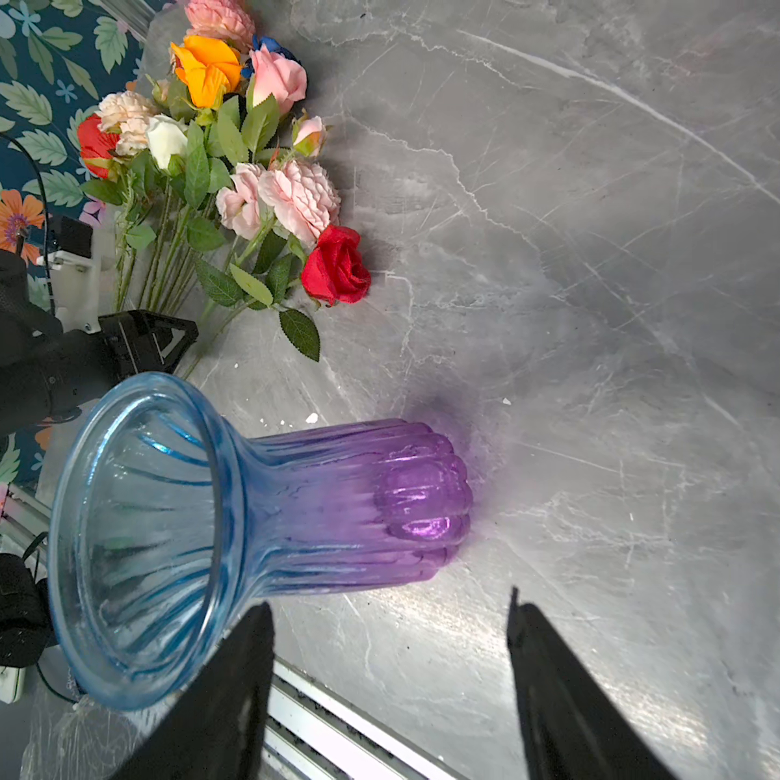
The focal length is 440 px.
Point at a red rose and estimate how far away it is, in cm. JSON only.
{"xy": [335, 274], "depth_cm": 36.6}
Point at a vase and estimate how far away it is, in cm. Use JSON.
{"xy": [201, 518], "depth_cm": 19.6}
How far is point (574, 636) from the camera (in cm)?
26.5
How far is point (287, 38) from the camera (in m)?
0.508
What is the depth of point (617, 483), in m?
0.268
